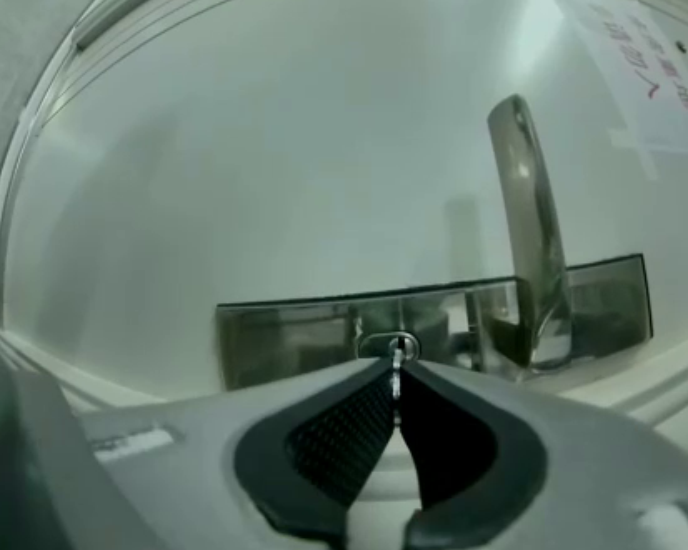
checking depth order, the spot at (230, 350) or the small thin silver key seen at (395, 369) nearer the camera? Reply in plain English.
Weighing the spot at (230, 350) against the small thin silver key seen at (395, 369) for camera distance, the nearer is the small thin silver key seen at (395, 369).
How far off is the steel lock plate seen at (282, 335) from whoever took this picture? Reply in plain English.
The camera is separated from the steel lock plate seen at (282, 335) by 0.165 metres.
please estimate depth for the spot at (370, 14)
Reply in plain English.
The distance between the camera and the spot at (370, 14) comes out to 0.179 metres.
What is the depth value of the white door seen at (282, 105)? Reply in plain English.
The distance between the lens and the white door seen at (282, 105) is 0.188 metres.
